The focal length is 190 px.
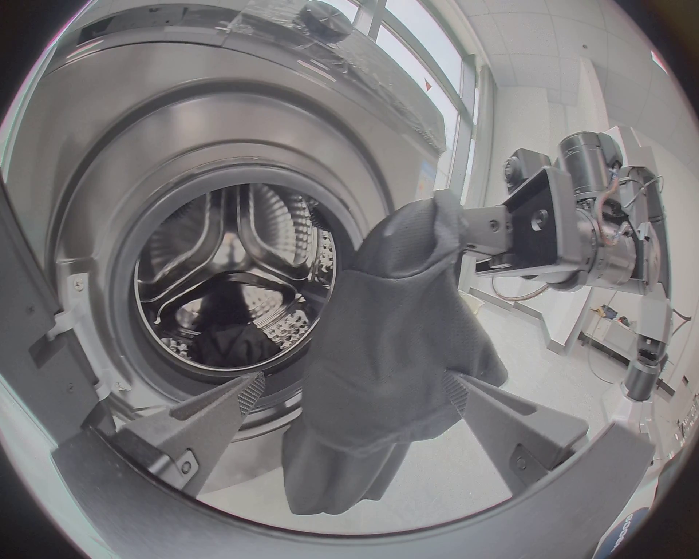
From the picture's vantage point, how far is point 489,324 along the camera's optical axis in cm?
146.6

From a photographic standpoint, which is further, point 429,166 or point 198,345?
point 198,345

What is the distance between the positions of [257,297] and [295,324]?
0.14m

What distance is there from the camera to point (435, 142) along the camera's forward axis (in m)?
0.27

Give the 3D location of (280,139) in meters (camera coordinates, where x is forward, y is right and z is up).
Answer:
(0.145, -0.063, 0.130)

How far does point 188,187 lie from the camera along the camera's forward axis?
0.363ft

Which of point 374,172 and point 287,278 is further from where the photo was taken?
point 287,278

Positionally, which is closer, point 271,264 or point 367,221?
point 367,221

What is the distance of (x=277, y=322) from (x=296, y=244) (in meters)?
0.24

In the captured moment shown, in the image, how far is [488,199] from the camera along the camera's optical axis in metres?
1.81

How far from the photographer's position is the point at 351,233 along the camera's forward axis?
0.801ft

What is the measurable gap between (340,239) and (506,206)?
20.1 cm

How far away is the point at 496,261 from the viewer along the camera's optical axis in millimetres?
107

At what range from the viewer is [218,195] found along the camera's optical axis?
1.136 feet

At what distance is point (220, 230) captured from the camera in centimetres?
36.5

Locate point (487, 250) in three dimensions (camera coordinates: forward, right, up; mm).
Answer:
(104, 88, 19)

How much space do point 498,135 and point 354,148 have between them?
273.8 cm
